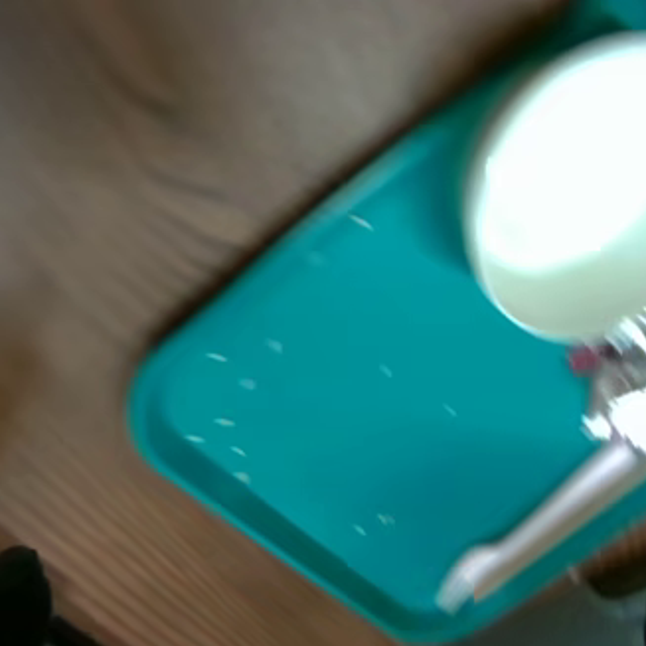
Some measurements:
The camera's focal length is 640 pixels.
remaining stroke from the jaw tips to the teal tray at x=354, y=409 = 21 centimetres
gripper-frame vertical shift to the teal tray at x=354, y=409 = 10 centimetres down
